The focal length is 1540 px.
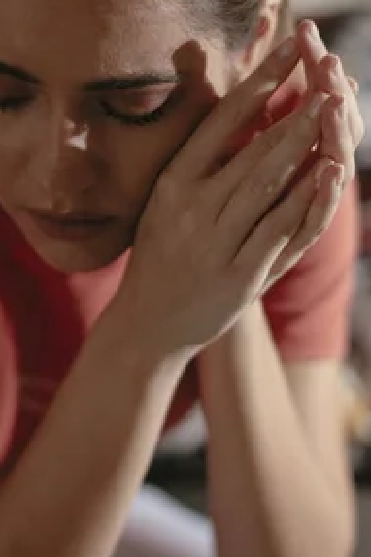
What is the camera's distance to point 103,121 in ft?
2.59

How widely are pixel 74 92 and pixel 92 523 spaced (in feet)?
0.79

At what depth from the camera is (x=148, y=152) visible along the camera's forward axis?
2.68ft

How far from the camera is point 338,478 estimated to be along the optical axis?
1.04 metres

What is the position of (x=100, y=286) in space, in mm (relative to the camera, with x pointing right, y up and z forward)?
(-55, -5, 999)

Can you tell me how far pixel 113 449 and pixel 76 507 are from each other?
38 mm

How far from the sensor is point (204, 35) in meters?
0.79

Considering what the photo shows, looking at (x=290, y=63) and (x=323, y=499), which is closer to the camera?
(x=290, y=63)

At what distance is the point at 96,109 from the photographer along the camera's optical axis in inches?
30.9

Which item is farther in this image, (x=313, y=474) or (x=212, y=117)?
(x=313, y=474)

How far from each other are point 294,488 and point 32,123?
305 mm

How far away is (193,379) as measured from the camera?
103 cm

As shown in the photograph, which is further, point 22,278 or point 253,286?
point 22,278

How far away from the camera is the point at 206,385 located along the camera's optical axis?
0.93 m

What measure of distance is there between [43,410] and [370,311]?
0.49m

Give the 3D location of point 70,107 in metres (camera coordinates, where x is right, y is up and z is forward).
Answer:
(-0.06, 0.09, 0.78)

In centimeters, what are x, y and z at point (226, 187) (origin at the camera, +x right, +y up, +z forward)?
(2, 5, 80)

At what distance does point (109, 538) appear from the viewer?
34.0 inches

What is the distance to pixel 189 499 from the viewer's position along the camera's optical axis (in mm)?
1411

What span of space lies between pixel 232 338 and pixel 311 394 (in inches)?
5.3

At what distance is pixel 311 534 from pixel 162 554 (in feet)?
0.53
